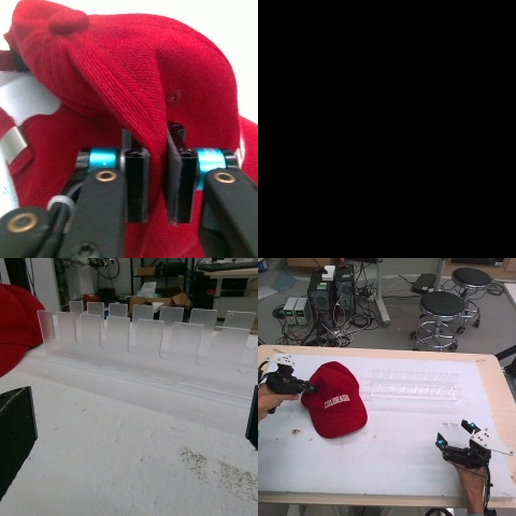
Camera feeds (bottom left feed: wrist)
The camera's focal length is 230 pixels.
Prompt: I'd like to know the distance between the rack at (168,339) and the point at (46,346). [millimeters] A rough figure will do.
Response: ~191 millimetres.

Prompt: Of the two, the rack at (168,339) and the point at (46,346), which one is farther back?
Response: The point at (46,346).

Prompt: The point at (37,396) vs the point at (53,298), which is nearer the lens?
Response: The point at (37,396).

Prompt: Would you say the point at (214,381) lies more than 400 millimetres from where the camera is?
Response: No.

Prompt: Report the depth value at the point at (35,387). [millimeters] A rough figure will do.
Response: ~261 millimetres.

